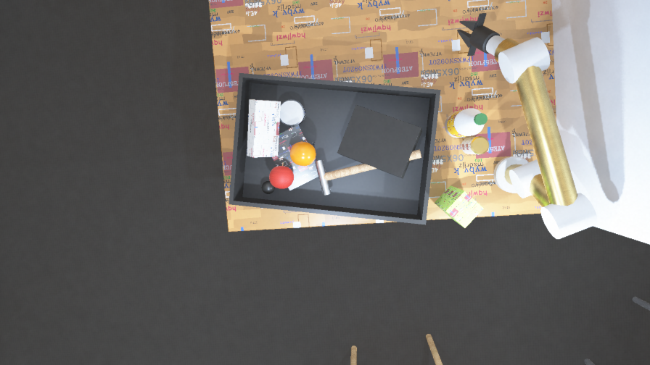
Input: Quick check: how far is the point at (7, 78) from the hammer located at (346, 171) (cm)? Number only.
Output: 202
Input: Find the distance between the bottle located at (465, 123) and the camera. [cm] Number only.
Output: 126
Input: From this vantage point, how far off is the hammer located at (346, 171) (cm)? Number only.
Output: 143
Input: Estimate the camera's range to the box located at (458, 206). [cm] Number only.
Output: 130
Input: Quick one: depth of the can located at (291, 113) (cm)? Number only.
Output: 148
